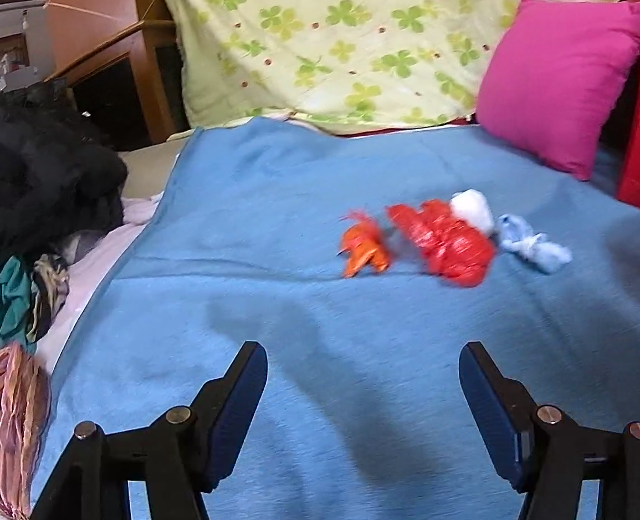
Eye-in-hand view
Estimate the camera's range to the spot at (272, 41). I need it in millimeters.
837

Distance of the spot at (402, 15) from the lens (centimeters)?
80

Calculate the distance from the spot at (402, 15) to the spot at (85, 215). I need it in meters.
0.98

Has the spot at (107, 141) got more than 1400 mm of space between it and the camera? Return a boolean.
false

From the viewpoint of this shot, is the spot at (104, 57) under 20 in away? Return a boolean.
false

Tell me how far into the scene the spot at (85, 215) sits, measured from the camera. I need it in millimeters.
552

